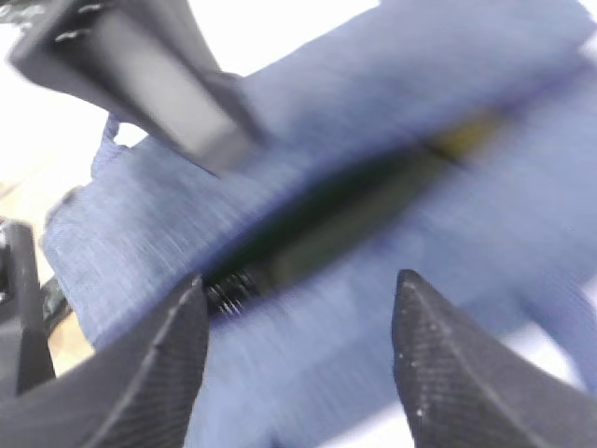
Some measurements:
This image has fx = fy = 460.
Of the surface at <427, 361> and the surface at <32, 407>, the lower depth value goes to the surface at <32, 407>.
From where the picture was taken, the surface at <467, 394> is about 7.2 centimeters away.
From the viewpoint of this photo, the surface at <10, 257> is 44.0 centimeters away.
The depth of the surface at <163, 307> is 9.8 centimeters.
